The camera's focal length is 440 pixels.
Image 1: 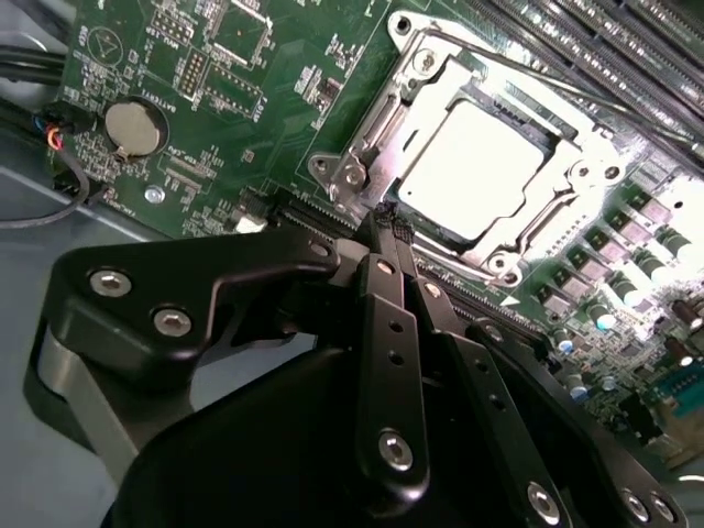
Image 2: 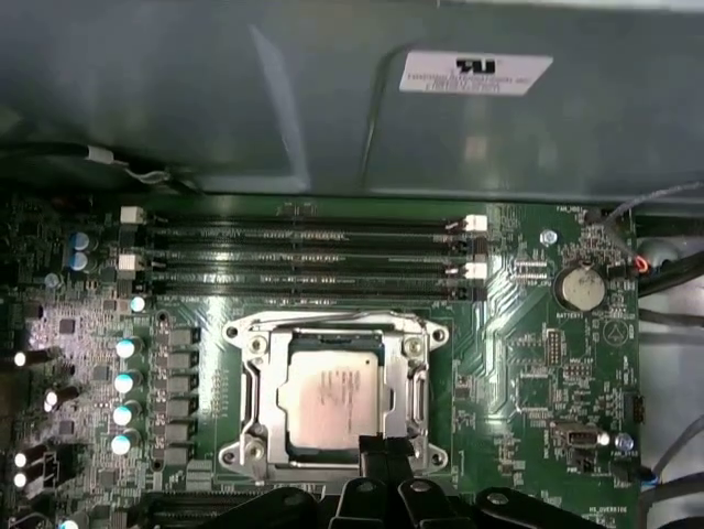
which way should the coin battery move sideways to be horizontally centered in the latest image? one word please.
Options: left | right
left
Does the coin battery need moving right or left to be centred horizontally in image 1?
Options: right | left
right
